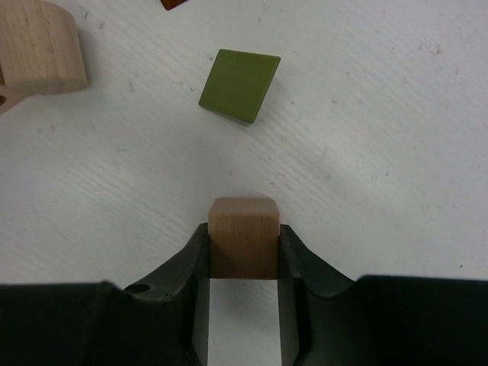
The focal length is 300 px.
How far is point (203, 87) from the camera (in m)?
0.142
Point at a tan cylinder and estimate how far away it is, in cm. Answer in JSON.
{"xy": [42, 46], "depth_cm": 11.7}
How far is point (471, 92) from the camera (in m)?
0.149
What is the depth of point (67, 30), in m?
0.118
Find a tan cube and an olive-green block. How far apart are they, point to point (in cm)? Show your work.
Tan cube: pixel (244, 236), depth ≈ 12.8 cm
Olive-green block: pixel (239, 85), depth ≈ 12.9 cm
Gap in the image plane ≈ 6.5 cm
Depth gap = 12.9 - 12.8 = 0.1 cm
Straight-line distance = √(gap in the image plane² + depth gap²) = √(6.5² + 0.1²) = 6.5 cm
